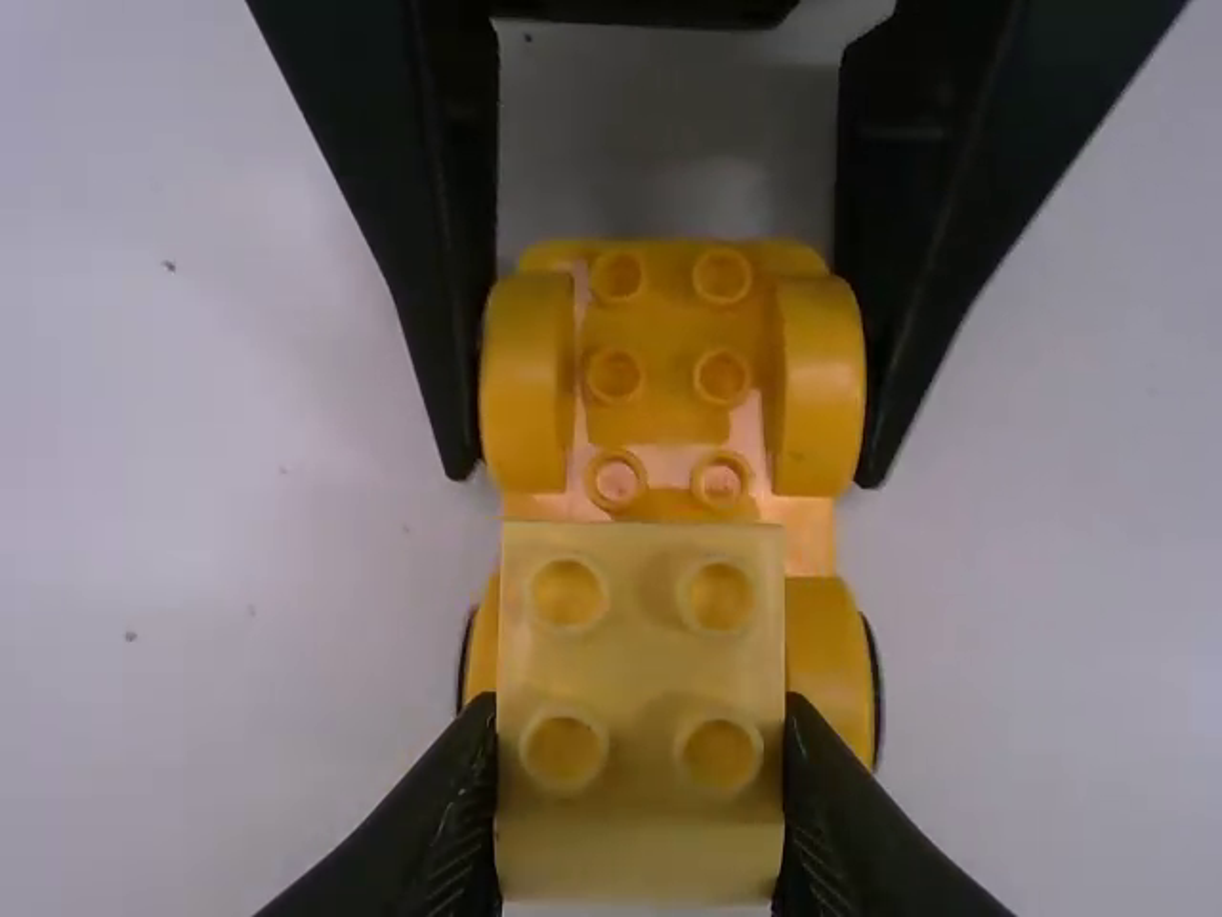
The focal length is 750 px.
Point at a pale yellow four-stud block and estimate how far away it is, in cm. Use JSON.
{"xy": [644, 640], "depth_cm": 8.4}
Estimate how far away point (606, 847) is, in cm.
8.3
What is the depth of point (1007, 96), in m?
0.085
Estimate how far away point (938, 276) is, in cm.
9.9
